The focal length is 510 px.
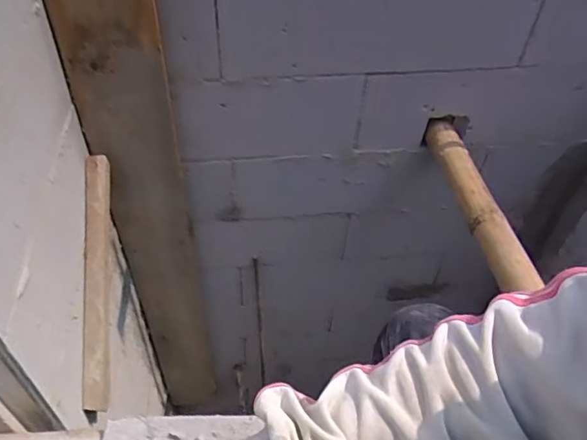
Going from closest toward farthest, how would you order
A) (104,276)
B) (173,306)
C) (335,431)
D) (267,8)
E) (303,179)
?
(335,431)
(267,8)
(104,276)
(303,179)
(173,306)

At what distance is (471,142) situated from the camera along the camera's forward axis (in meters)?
1.22

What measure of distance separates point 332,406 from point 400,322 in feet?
1.27

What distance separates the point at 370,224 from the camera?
4.541ft

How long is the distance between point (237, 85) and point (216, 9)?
160 millimetres

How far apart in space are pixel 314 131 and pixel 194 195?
0.32m

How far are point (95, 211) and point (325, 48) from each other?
546 mm

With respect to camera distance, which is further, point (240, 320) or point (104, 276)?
point (240, 320)

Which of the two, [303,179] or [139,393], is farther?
[139,393]

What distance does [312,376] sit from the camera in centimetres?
192.6

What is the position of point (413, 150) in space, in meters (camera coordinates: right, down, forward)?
(0.277, -0.161, 1.209)

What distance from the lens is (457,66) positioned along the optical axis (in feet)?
3.45

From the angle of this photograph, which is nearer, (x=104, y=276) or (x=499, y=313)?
(x=499, y=313)

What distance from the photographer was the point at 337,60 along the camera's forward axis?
996 millimetres

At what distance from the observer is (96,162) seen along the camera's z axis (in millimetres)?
1003

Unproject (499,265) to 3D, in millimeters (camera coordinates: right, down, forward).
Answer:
(375, 83, 966)

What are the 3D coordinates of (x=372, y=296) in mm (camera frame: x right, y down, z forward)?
(249, 243, 1649)

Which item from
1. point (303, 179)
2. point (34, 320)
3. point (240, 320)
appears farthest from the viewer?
point (240, 320)

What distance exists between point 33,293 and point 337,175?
2.403ft

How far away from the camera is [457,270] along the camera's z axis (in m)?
1.56

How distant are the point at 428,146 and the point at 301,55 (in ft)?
1.31

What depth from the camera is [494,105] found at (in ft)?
3.78

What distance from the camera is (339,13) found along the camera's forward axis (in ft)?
2.99
